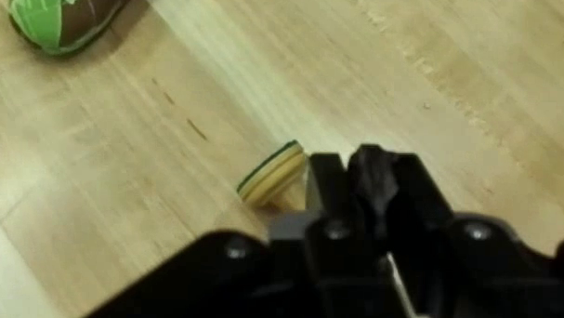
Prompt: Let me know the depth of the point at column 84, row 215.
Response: The point at column 84, row 215 lies at roughly 10.1 inches from the camera.

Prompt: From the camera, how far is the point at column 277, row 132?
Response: In this image, the depth of the point at column 277, row 132 is roughly 11.2 inches.

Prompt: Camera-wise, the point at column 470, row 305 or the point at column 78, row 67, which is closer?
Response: When the point at column 470, row 305 and the point at column 78, row 67 are compared by distance to the camera, the closer is the point at column 470, row 305.

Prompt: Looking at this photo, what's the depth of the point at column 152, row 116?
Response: The camera sees the point at column 152, row 116 at a depth of 10.9 inches.

